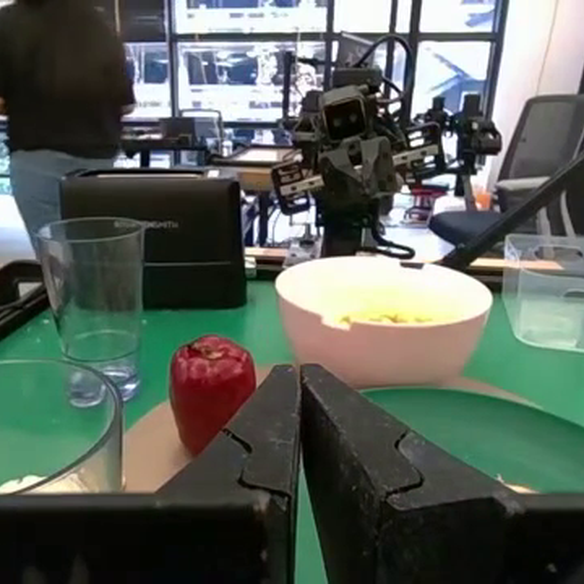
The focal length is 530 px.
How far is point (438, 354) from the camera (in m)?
0.393
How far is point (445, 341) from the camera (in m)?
0.388
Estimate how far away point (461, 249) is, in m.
0.726
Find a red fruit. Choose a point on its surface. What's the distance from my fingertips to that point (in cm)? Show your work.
Where the fingertips would meet: at (297, 389), depth ≈ 11.0 cm
Red fruit: at (213, 364), depth ≈ 35.2 cm
Ahead = object depth − fingertip depth = 35.2 − 11.0 = 24.2 cm
Right of the fingertips ≈ -3.4 cm
Down from the fingertips ≈ 2.6 cm
Total distance = √(ahead² + right² + down²) = √(24.2² + (-3.4)² + 2.6²) = 24.6 cm
